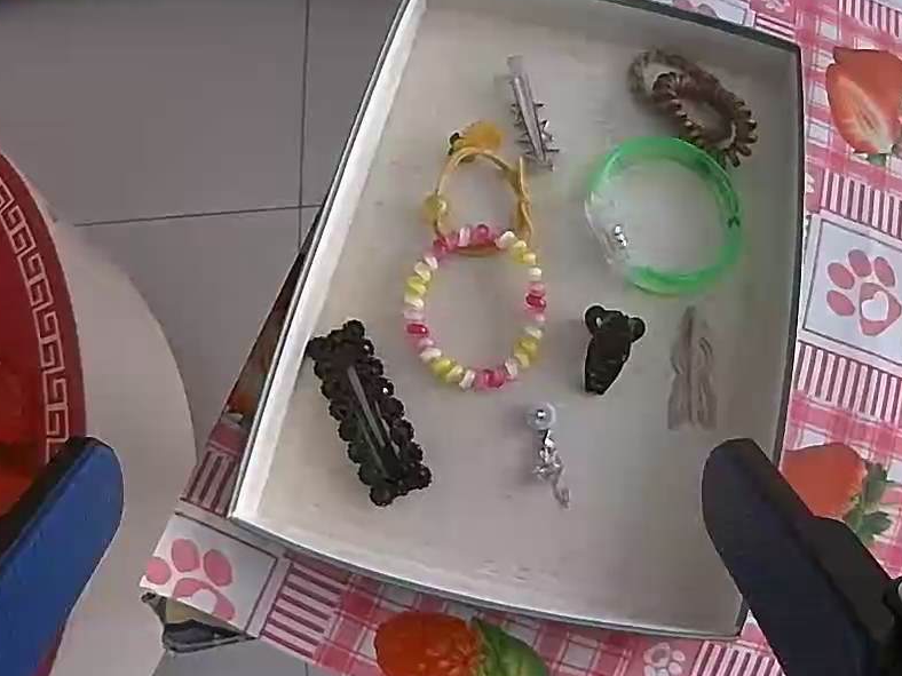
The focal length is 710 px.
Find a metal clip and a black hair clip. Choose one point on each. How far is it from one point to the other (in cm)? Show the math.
Metal clip: at (533, 133), depth ≈ 33.6 cm
Black hair clip: at (362, 400), depth ≈ 29.6 cm
Gap in the image plane ≈ 14.4 cm
Depth gap = 33.6 − 29.6 = 4.0 cm
Total distance = √(gap in the image plane² + depth gap²) = √(14.4² + 4.0²) = 14.9 cm
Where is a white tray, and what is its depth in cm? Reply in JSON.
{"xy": [630, 556], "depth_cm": 26.7}
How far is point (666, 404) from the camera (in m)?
0.291
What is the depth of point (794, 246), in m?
0.287
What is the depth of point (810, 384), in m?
0.292
